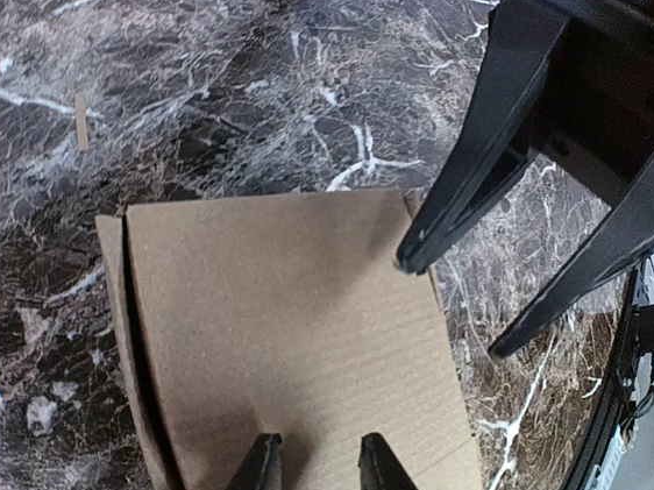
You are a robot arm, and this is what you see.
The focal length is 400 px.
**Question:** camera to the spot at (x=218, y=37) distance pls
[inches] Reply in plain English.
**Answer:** That's 7.9 inches.

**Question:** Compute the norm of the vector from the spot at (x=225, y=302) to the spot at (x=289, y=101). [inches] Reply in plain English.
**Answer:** I get 5.7 inches.

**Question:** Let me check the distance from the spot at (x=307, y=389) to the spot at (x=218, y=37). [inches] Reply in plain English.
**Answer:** Somewhere around 7.5 inches.

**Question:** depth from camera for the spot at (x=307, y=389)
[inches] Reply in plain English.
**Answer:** That's 4.3 inches.

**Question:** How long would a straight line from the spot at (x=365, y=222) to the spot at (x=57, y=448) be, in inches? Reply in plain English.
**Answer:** About 6.0 inches.

